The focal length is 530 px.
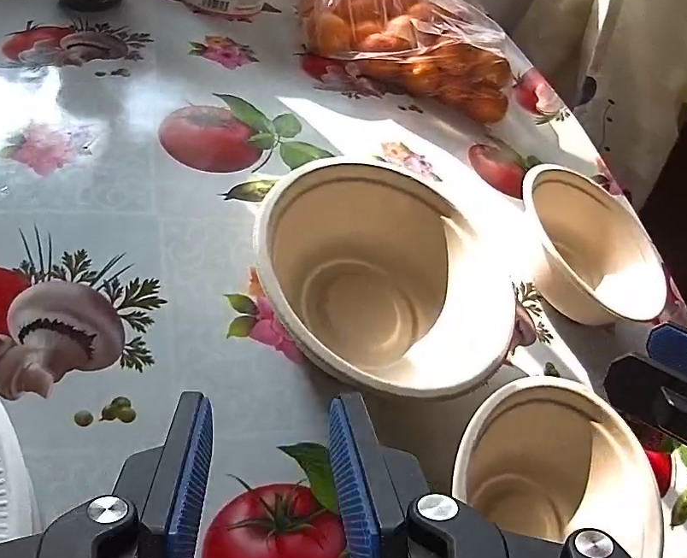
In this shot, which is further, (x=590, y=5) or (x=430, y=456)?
(x=590, y=5)

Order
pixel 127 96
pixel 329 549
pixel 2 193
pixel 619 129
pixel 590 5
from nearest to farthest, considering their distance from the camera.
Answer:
pixel 329 549 < pixel 2 193 < pixel 127 96 < pixel 619 129 < pixel 590 5

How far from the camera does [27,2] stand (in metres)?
0.363

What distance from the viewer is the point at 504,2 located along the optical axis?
0.735 m

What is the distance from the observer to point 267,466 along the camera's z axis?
21.1cm

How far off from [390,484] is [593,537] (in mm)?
37

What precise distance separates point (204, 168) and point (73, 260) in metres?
0.104

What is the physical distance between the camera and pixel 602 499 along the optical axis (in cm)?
23.9

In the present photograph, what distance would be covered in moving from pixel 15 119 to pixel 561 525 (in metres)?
0.400

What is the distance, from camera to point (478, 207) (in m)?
0.384

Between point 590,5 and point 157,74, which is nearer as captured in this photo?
point 157,74

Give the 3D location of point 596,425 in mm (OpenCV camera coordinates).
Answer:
(133, 75, 243)

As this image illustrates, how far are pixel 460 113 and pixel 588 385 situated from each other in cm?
27.8

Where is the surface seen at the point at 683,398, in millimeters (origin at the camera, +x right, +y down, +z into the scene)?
(106, 36, 135)

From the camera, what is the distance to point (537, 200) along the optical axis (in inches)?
13.82

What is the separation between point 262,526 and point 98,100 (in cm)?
28.2

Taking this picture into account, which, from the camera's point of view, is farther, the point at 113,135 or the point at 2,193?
the point at 113,135

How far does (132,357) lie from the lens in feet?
0.713

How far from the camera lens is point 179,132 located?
0.317 m

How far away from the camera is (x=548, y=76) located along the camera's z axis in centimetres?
75.7

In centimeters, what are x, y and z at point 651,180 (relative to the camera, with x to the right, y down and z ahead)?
(41.7, -12.7, 60.9)

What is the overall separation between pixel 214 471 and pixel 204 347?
5.9cm

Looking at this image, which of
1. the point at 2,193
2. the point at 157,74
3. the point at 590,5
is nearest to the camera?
the point at 2,193
